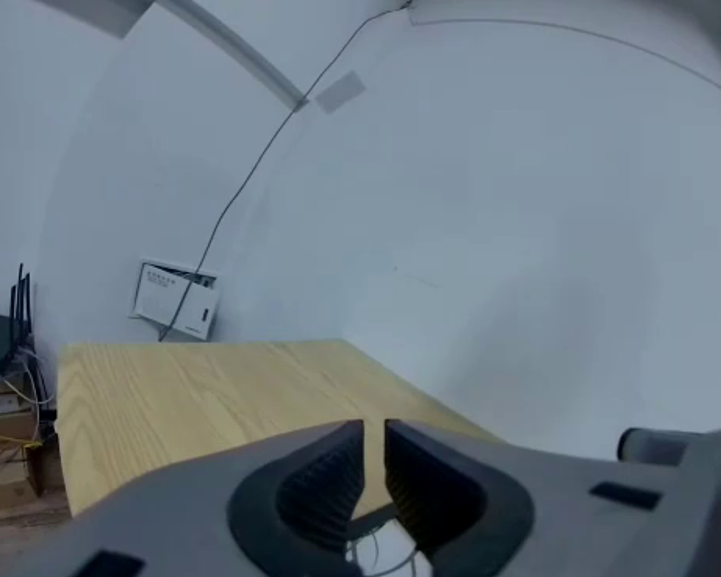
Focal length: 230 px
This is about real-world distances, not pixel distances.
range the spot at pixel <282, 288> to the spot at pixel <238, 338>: 12.4 in.
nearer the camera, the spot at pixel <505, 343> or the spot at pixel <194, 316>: The spot at pixel <505, 343>.
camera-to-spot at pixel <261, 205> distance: 35.5 in.
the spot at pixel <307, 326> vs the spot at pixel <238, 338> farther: The spot at pixel <238, 338>.
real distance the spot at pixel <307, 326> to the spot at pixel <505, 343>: 22.3 in.
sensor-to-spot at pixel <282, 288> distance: 32.3 in.
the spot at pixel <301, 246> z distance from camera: 31.7 in.
